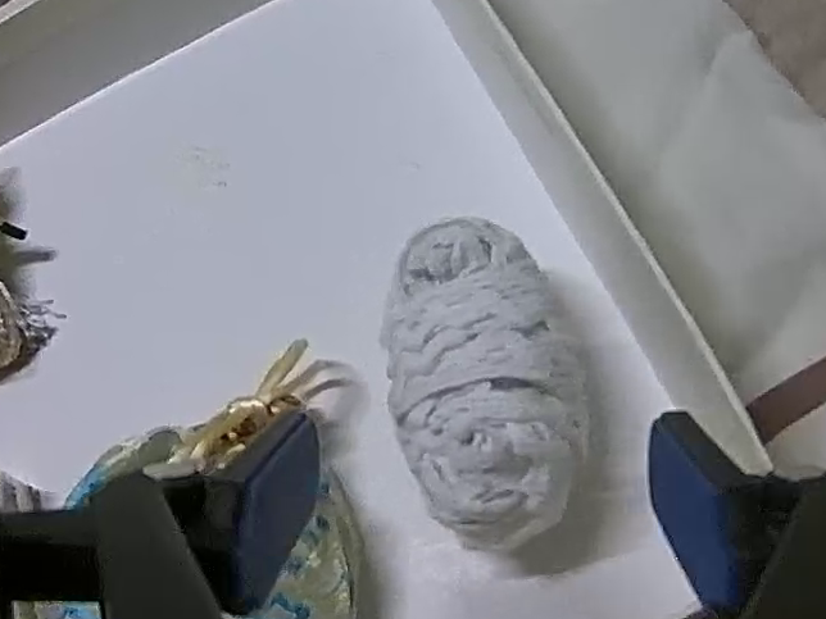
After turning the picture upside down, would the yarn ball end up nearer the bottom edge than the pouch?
Yes
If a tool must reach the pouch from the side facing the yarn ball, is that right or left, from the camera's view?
Right
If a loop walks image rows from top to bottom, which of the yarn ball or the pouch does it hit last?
The pouch
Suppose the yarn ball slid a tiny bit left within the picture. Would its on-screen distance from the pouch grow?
No
